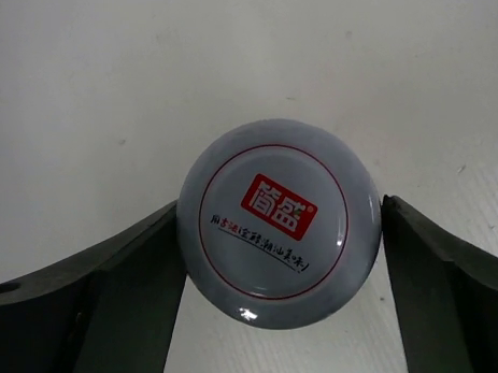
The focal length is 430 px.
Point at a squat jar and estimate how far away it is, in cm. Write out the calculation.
Position in the image: (276, 224)
Endpoints: (279, 119), (279, 328)
Apparent size = 328 - 119 = 209 px
Actual size ≈ 5.9 cm
Distance from the camera = focal length * actual size / apparent size = 430 * 5.9 / 209 = 12.1 cm
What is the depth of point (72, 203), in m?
0.240
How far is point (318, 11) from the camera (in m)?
0.228
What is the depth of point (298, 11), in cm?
23.0
